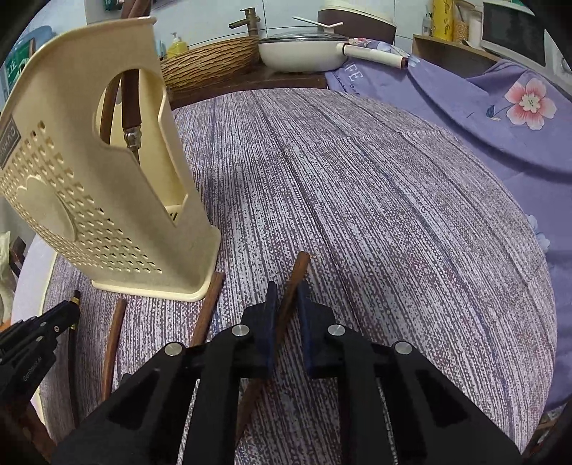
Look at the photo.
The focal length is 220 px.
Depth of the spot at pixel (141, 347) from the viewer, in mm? About 110 mm from the camera.
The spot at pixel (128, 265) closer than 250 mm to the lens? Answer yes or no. Yes
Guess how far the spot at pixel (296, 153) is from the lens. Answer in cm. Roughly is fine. It's 23 cm away.
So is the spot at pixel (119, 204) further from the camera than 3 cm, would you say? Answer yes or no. Yes
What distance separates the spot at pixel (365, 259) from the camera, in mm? About 140 mm.
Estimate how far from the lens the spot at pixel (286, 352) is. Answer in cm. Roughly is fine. Roughly 11 cm.
